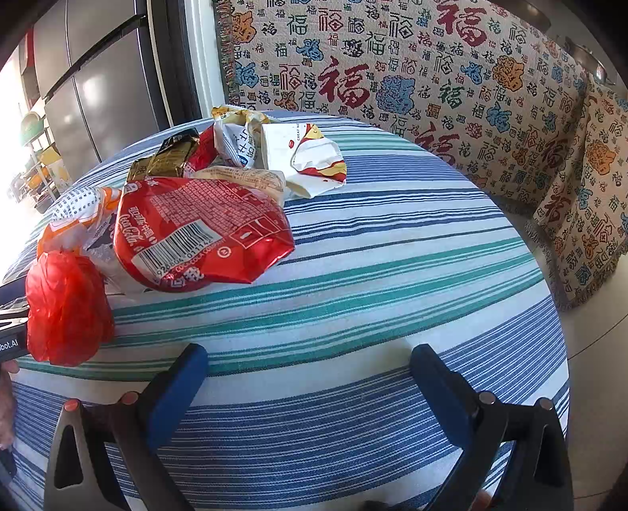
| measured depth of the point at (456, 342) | 112 millimeters |
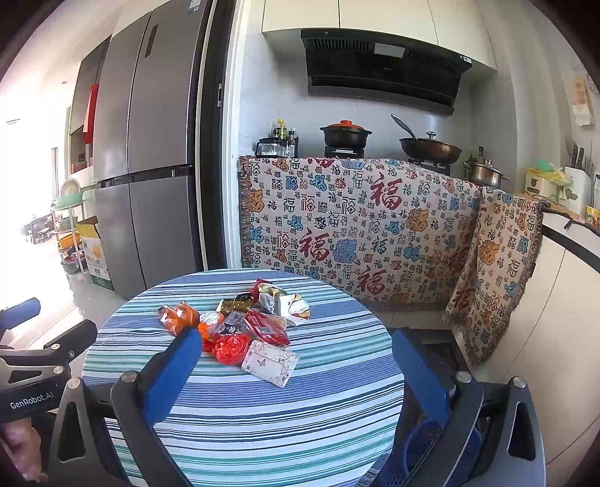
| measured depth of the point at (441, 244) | 764 millimeters |
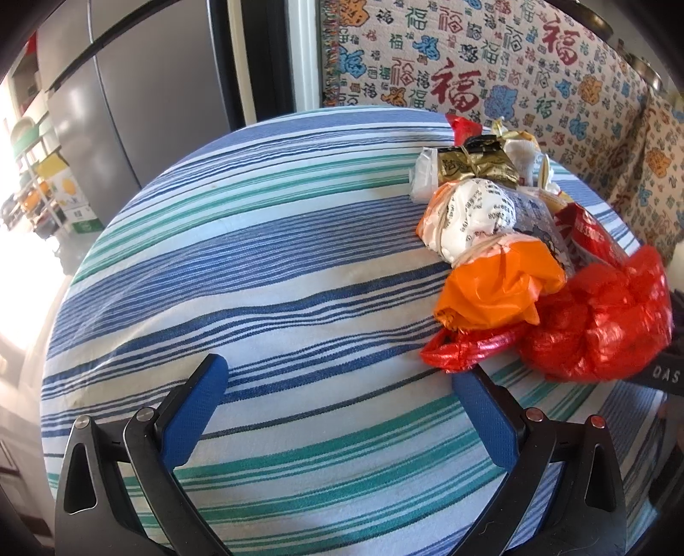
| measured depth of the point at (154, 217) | 161 millimeters |
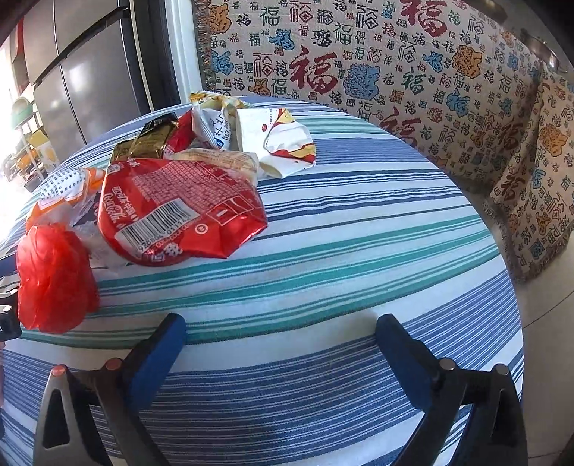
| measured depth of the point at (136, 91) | 472 millimeters |
